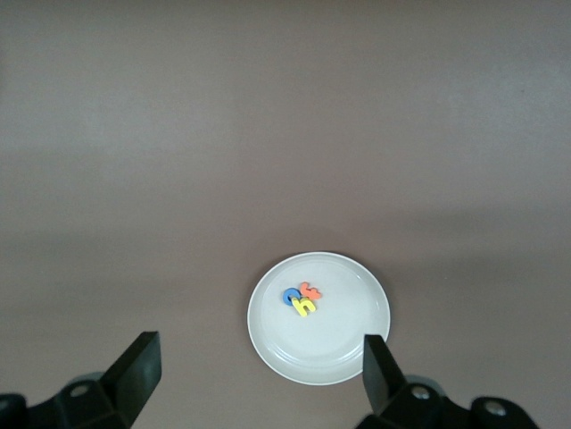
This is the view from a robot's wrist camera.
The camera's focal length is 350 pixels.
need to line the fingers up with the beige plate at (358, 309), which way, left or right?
The answer is right.

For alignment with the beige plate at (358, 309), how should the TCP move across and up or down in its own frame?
Go 11.5 cm right and 11.3 cm down.

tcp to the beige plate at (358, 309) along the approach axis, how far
About 32.1 cm.

